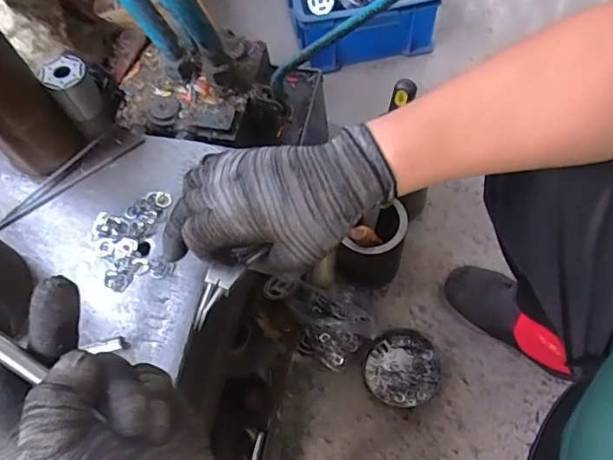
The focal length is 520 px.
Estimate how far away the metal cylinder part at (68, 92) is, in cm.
47.2
